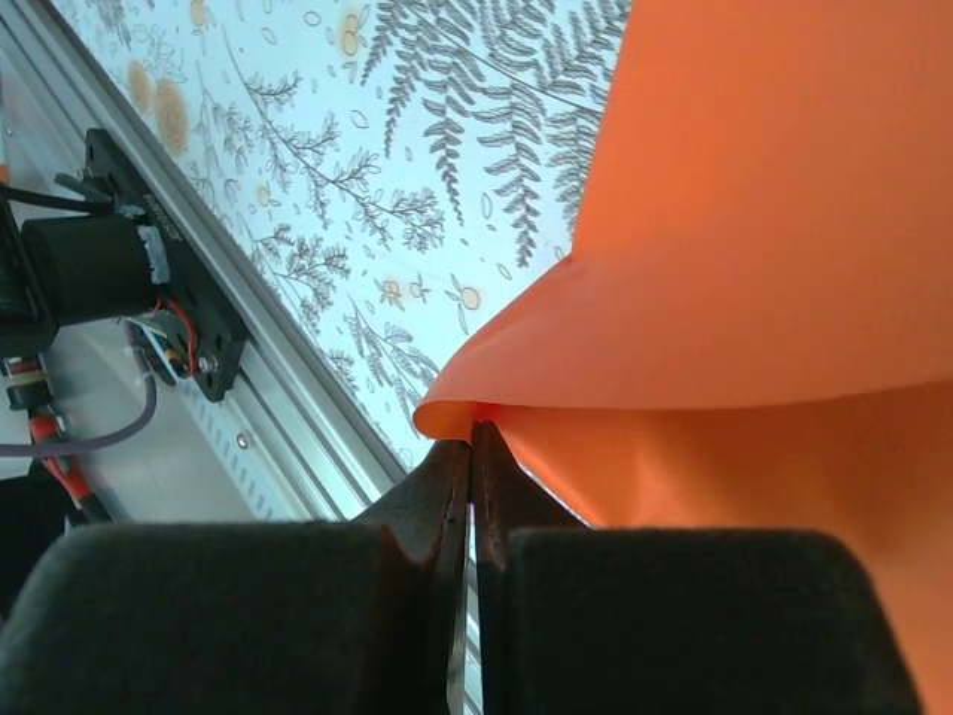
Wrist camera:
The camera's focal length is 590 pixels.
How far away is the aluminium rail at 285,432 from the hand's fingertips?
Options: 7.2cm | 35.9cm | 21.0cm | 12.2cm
21.0cm
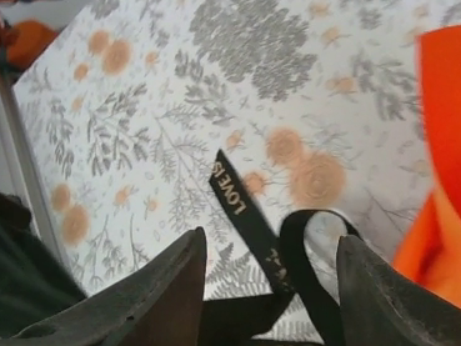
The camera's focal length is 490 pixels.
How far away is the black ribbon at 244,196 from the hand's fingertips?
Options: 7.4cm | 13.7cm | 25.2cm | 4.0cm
25.2cm
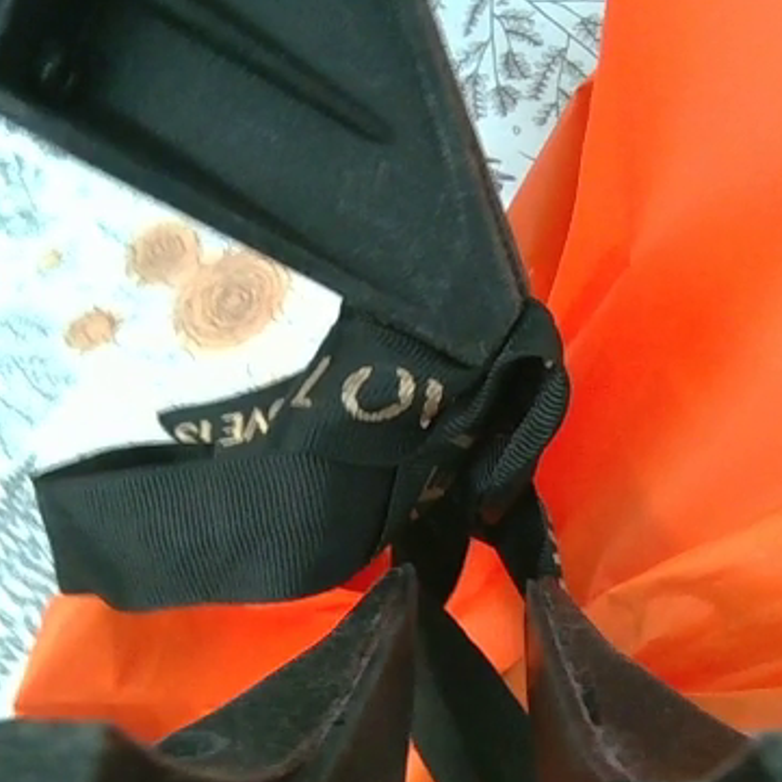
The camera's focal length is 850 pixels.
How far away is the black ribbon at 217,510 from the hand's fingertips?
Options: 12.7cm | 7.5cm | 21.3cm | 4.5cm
4.5cm
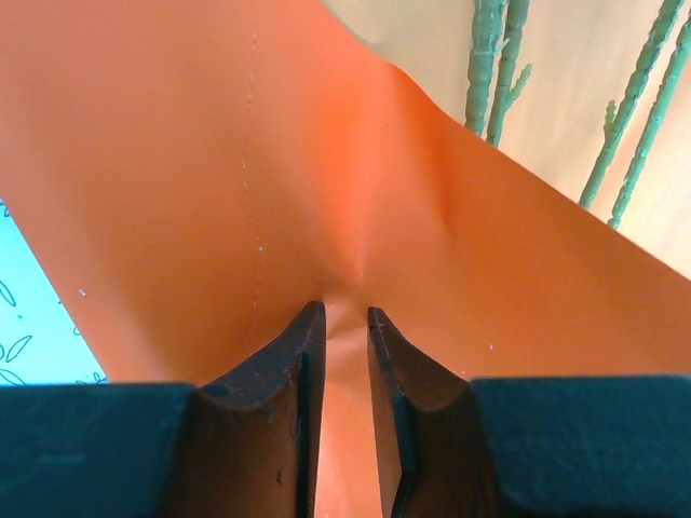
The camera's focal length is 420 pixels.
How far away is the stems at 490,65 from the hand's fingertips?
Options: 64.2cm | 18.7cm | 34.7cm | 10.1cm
10.1cm
